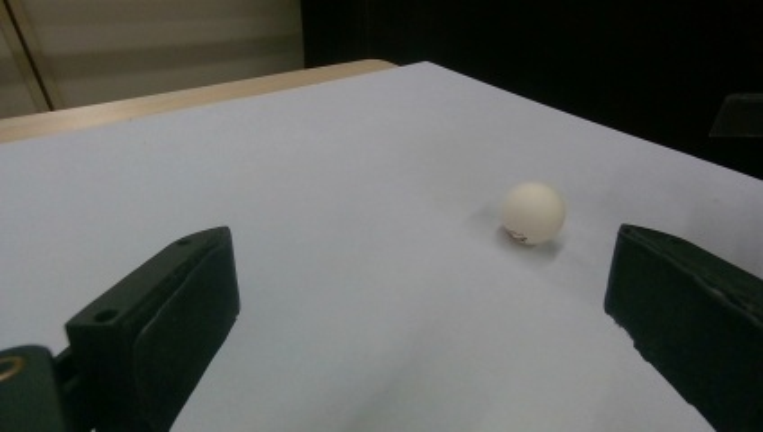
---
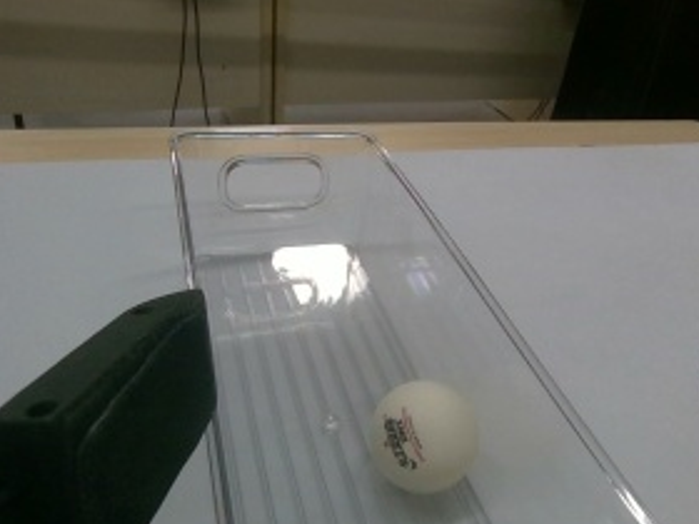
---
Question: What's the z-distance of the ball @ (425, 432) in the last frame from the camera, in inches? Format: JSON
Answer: {"answer_in": 7.4}

